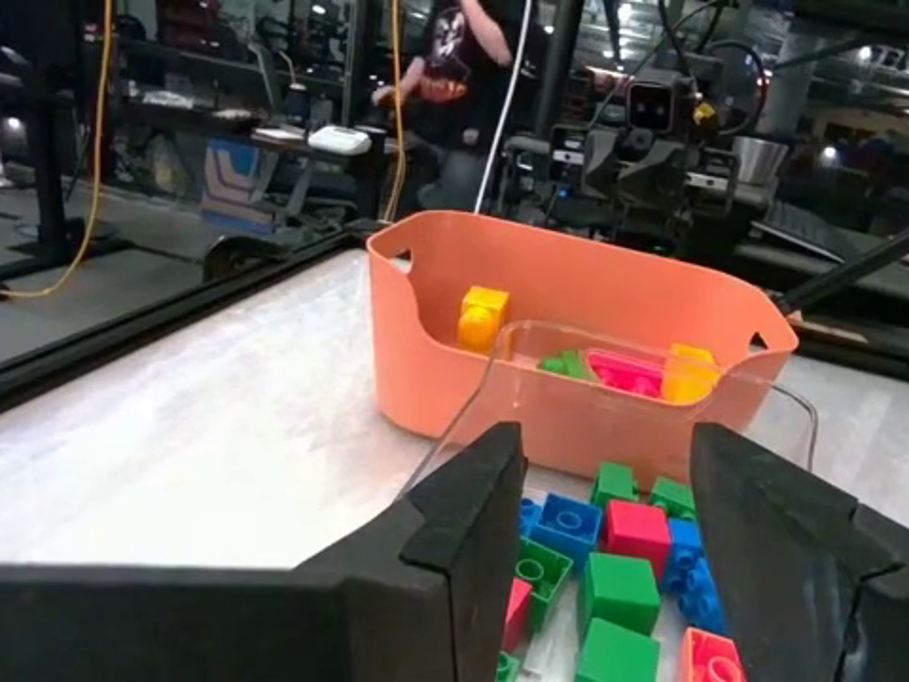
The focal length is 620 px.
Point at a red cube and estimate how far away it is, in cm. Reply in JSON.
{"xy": [635, 529], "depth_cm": 31.8}
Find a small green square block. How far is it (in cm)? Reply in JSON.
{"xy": [614, 485], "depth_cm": 35.1}
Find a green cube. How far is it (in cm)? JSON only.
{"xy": [542, 567], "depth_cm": 29.1}
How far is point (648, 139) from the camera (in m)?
0.569
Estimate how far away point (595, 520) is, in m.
0.328
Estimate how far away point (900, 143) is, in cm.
169.2
